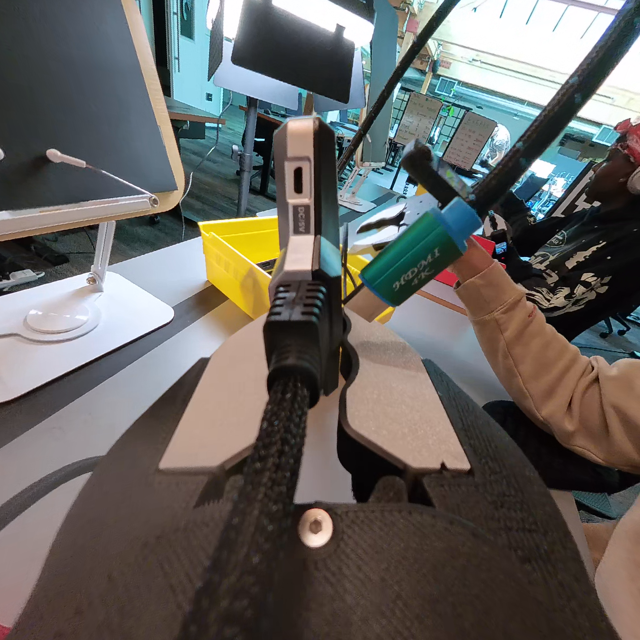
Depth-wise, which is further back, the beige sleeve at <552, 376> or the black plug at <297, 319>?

beige sleeve

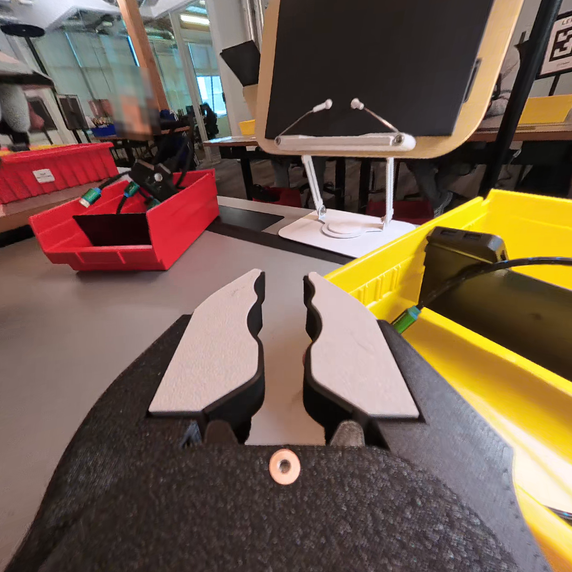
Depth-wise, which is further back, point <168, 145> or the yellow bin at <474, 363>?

point <168, 145>

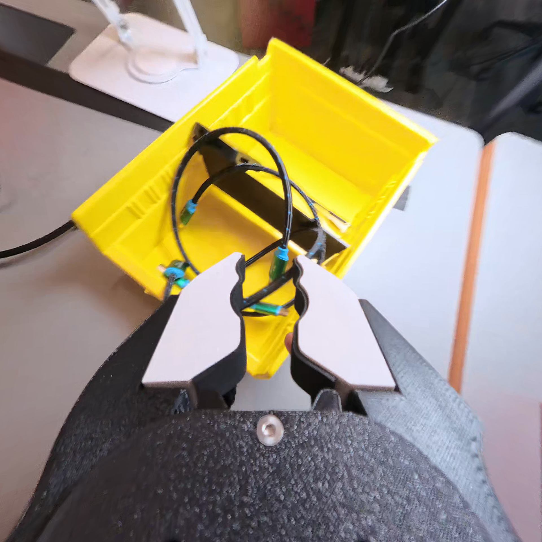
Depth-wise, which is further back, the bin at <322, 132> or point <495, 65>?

point <495, 65>

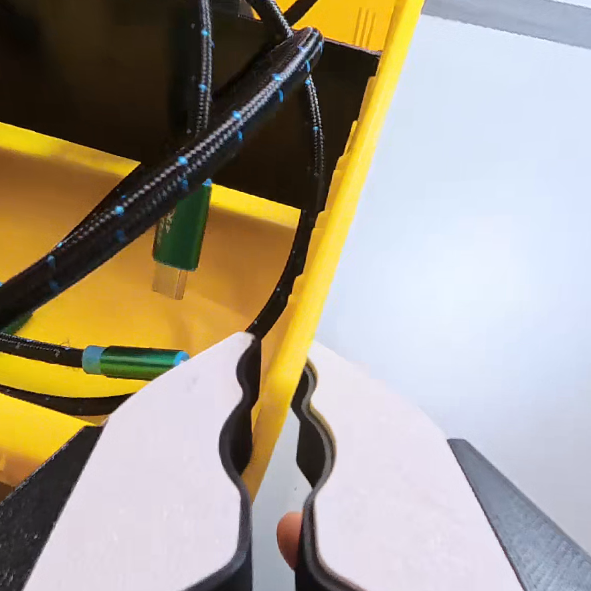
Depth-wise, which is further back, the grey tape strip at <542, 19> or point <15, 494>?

grey tape strip at <542, 19>

